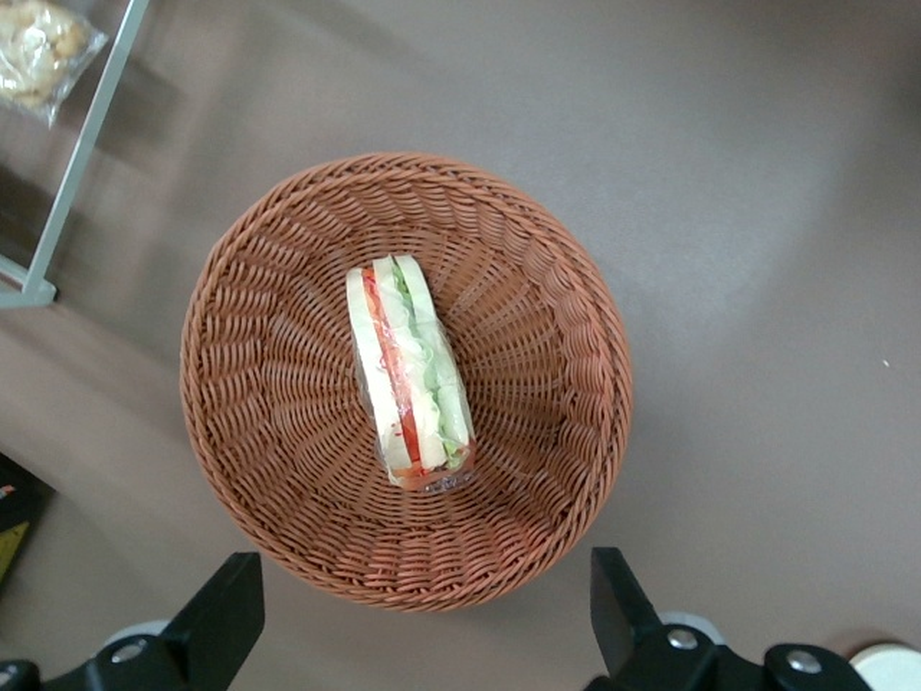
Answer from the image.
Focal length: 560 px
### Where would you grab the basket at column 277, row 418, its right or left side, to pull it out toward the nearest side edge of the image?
left

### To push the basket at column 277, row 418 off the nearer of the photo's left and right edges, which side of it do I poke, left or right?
right

